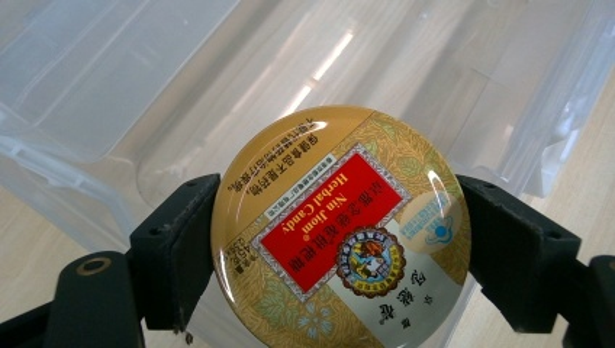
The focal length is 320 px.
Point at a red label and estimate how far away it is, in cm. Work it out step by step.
Pixel: (351, 202)
Edge pixels: (282, 266), (379, 176)
Apparent span = sqrt((379 - 282)^2 + (266 - 176)^2) = 132 px
Real span: about 3.3 cm
Distance from the camera = focal length * real span / apparent span = 320 * 3.3 / 132 = 8.0 cm
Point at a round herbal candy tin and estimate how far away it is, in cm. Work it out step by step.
Pixel: (340, 224)
Edge pixels: (212, 226), (469, 226)
Apparent span = 469 - 212 = 257 px
Real span: about 6.6 cm
Distance from the camera = focal length * real span / apparent span = 320 * 6.6 / 257 = 8.2 cm
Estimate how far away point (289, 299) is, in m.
0.08
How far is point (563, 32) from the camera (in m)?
0.25
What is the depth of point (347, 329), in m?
0.07
